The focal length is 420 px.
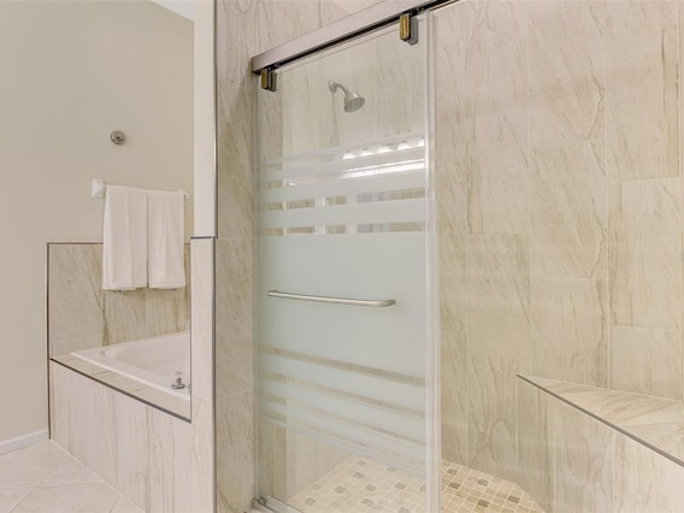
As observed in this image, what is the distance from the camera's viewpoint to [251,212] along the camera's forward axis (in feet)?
5.58

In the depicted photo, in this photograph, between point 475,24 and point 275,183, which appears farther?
point 475,24

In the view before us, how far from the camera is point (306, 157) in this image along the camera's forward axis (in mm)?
1565

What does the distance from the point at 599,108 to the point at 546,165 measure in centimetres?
32

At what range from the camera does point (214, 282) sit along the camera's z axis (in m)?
1.56

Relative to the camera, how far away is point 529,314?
81.8 inches

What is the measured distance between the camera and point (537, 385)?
6.43 ft

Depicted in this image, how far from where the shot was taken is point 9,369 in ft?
7.53

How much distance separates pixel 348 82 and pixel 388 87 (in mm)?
175

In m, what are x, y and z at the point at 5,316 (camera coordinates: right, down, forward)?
(-1.85, 0.33, 2.28)

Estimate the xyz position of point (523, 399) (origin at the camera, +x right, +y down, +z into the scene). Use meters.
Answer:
(0.88, 0.69, 2.05)

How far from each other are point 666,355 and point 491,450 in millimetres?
910

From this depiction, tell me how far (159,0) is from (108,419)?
9.12 ft

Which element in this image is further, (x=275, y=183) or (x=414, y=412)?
(x=275, y=183)

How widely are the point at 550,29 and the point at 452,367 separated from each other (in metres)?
1.74

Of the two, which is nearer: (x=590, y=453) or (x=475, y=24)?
(x=590, y=453)

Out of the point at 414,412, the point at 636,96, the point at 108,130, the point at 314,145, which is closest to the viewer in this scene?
the point at 414,412

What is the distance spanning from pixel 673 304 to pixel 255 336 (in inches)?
69.3

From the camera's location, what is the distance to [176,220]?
2.98 metres

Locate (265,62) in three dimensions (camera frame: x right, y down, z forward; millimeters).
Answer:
(-303, -768, 1651)

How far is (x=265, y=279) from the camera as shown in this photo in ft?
5.60

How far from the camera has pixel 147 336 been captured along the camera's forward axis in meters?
2.89

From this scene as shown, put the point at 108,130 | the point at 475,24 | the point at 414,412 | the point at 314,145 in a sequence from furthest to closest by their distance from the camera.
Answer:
the point at 108,130 → the point at 475,24 → the point at 314,145 → the point at 414,412
